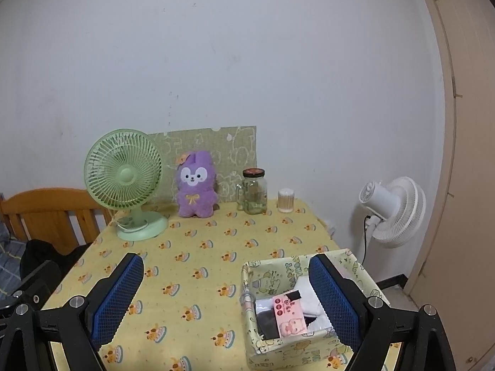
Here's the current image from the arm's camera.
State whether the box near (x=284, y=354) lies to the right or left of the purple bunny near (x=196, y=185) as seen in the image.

right

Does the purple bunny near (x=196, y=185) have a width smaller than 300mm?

yes

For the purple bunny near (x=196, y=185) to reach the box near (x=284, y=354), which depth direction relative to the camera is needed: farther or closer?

closer

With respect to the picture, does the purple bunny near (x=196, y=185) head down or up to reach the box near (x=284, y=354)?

down

